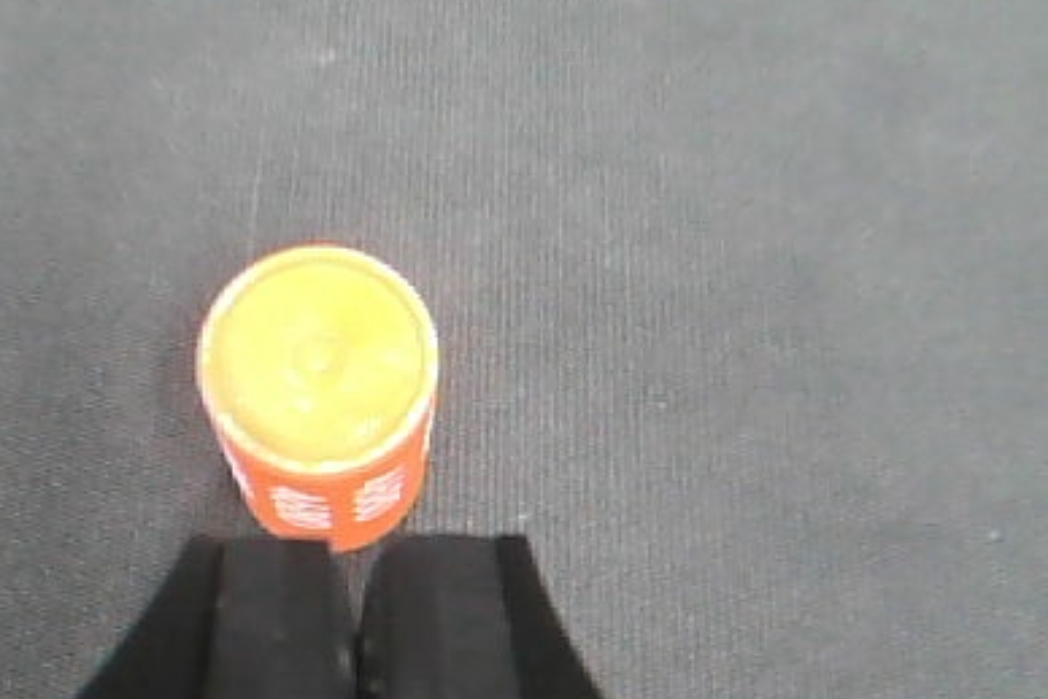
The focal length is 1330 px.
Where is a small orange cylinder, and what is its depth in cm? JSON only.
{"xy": [320, 338], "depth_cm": 25.8}
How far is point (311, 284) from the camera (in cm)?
26.3
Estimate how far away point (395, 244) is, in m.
0.346
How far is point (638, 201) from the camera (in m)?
0.347
